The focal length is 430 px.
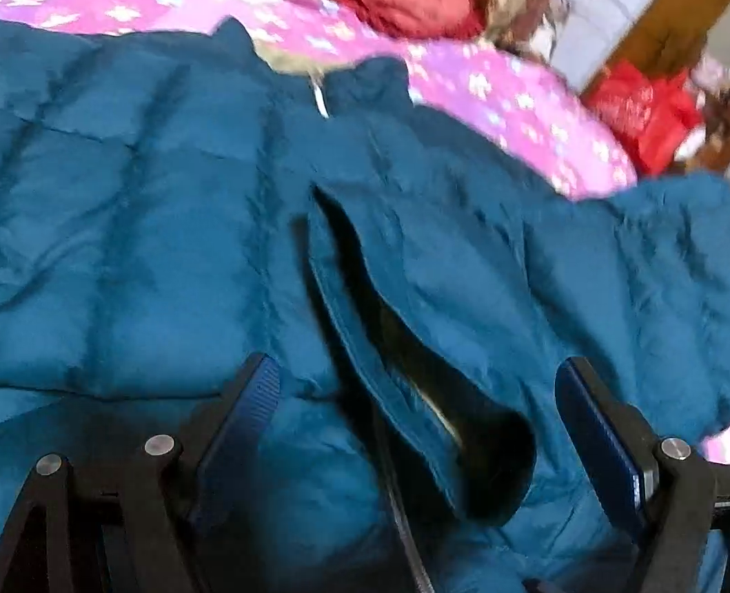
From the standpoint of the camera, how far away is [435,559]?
14.1 centimetres

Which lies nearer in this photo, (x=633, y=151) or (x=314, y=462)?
(x=314, y=462)

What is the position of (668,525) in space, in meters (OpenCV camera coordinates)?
(0.048, 0.040, 0.049)

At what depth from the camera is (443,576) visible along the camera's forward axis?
0.137m

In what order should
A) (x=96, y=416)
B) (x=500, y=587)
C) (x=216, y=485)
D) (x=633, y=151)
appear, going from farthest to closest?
(x=633, y=151), (x=500, y=587), (x=96, y=416), (x=216, y=485)

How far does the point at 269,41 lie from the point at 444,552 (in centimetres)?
48.0

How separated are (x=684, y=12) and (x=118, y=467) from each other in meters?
1.680

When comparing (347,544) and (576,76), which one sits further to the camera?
(576,76)

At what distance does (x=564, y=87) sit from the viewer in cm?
91.7

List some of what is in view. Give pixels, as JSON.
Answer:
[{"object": "pink bed", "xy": [512, 102]}, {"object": "teal jacket", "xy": [98, 192]}]

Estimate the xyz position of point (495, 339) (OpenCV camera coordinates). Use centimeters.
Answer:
(4.7, 1.6, 15.0)

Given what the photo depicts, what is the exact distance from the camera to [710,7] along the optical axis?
844 millimetres

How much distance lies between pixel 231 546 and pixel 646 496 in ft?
0.383

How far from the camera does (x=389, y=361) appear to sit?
145mm

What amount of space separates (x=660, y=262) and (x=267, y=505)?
8.64 inches

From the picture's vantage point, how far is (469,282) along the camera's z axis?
152 millimetres

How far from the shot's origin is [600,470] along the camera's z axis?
0.253ft

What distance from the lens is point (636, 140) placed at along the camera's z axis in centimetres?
96.8
